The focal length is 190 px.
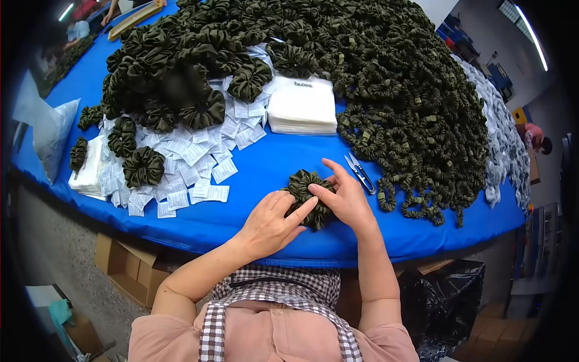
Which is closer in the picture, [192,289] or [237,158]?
[192,289]

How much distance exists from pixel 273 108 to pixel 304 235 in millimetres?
264

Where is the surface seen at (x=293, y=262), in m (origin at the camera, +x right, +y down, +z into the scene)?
(0.004, 0.165, 0.354)

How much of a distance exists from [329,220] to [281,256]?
0.118 meters

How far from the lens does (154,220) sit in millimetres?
308

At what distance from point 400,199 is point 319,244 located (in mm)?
210

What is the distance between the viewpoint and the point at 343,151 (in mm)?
396

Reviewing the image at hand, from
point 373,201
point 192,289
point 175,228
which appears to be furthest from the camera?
point 373,201

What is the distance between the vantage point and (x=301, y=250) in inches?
13.74

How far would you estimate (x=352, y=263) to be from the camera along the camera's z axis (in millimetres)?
385

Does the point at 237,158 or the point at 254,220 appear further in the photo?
the point at 237,158

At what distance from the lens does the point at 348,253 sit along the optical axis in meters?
0.378

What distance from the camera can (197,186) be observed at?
0.329 m

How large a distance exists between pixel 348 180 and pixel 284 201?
0.362 feet

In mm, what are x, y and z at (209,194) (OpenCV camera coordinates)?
(-154, 25, 327)

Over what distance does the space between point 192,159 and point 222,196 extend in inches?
3.57

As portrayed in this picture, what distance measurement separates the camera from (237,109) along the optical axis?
1.113 ft

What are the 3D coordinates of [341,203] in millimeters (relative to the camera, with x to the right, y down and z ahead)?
(78, 34, 282)

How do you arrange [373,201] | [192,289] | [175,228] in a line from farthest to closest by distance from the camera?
[373,201], [175,228], [192,289]

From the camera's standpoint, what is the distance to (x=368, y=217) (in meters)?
0.274

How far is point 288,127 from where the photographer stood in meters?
0.379

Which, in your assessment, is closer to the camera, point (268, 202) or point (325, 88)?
point (268, 202)

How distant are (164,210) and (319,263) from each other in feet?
1.121
